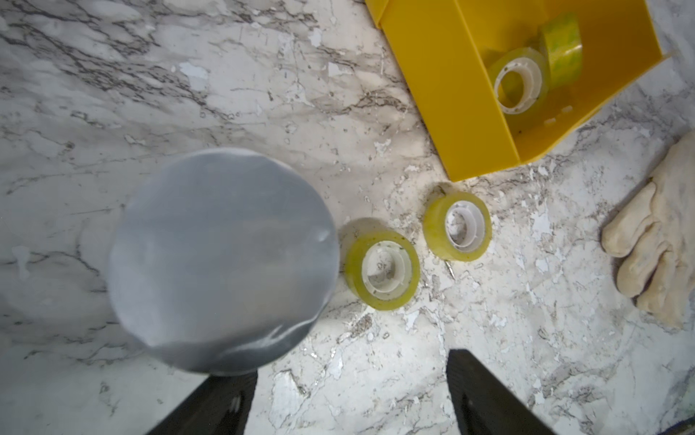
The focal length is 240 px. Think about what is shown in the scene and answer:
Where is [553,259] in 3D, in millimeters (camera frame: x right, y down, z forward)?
(191, 33, 230)

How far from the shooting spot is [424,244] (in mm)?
188

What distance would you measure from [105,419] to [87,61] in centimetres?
17.7

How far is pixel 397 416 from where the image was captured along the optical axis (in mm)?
172

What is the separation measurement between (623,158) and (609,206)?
0.061 meters

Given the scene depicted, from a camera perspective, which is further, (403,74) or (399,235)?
(403,74)

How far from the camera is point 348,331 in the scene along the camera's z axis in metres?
0.166

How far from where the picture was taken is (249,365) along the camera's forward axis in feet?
0.228

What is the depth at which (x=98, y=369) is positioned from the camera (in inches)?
4.92

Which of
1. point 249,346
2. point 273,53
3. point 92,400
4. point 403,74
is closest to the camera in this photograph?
point 249,346

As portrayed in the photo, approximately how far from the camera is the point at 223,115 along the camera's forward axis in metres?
0.151

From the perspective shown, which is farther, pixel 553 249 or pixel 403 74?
pixel 553 249

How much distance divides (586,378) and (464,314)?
0.158m

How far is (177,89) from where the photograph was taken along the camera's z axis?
14.4 cm

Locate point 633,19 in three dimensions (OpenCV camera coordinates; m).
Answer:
(0.219, -0.148, 0.189)

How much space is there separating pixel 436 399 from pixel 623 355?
9.02 inches

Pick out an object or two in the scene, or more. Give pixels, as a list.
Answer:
- blue-grey jar [223, 260]

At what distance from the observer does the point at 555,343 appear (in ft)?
0.733
